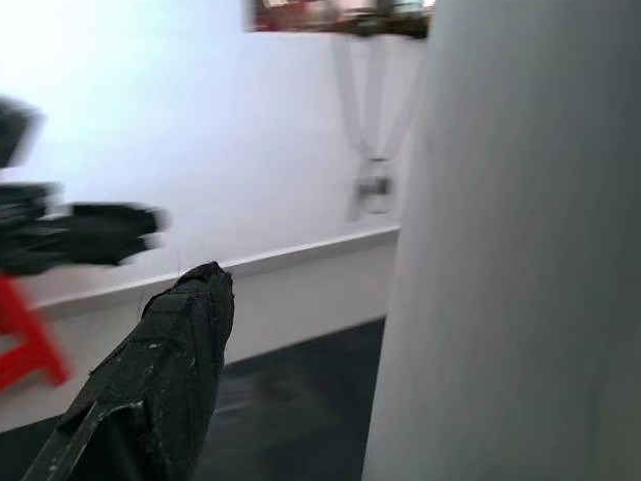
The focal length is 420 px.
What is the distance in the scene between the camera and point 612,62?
6.4 cm

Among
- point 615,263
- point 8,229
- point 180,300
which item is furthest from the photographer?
point 8,229

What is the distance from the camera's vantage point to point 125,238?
24.4 centimetres

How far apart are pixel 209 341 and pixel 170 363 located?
0.01 meters

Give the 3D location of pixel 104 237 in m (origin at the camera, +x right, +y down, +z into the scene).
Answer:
(-0.122, -0.002, 0.237)

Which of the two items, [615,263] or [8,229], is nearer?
[615,263]

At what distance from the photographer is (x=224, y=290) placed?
10.4cm

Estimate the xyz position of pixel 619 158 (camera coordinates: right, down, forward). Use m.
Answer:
(0.046, -0.012, 0.064)

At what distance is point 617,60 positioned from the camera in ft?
0.21

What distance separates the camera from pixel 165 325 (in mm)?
77

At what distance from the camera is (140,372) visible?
0.07 meters

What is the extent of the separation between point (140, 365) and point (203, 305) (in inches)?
0.86

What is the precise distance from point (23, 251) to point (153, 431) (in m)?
0.23

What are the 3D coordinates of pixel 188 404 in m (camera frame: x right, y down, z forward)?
(-0.022, 0.028, 0.071)

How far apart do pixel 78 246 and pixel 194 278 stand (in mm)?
165

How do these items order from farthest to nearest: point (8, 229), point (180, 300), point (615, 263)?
point (8, 229) > point (180, 300) > point (615, 263)

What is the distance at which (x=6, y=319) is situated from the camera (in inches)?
32.95

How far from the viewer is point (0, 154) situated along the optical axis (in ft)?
0.80

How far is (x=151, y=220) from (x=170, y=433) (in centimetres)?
21.3

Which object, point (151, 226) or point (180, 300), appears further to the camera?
point (151, 226)

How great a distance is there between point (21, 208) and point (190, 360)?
0.21 metres

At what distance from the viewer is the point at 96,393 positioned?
66 millimetres

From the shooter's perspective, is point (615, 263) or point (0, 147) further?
point (0, 147)
